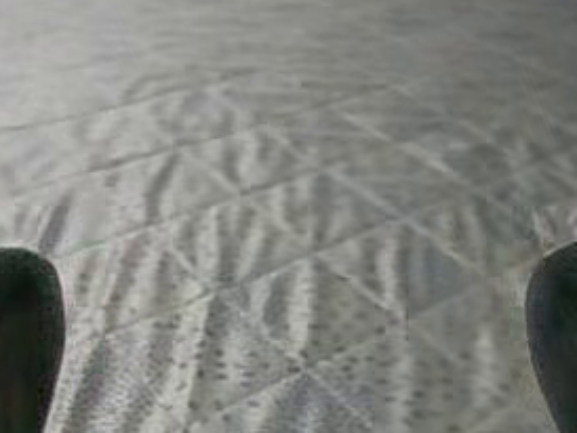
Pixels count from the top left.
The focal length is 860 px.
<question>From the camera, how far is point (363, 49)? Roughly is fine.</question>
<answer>Approximately 99 cm.</answer>
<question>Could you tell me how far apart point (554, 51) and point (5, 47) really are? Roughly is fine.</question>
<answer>The distance is about 63 cm.</answer>
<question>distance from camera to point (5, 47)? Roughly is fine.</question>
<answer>About 92 cm.</answer>
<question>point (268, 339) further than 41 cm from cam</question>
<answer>yes</answer>
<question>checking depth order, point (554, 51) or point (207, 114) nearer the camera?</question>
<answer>It's point (207, 114).</answer>
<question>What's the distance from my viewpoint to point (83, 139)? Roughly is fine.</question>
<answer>78 cm from the camera.</answer>
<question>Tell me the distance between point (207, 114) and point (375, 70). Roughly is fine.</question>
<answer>It comes to 21 cm.</answer>
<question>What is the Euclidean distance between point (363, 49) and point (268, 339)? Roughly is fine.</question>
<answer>Roughly 49 cm.</answer>
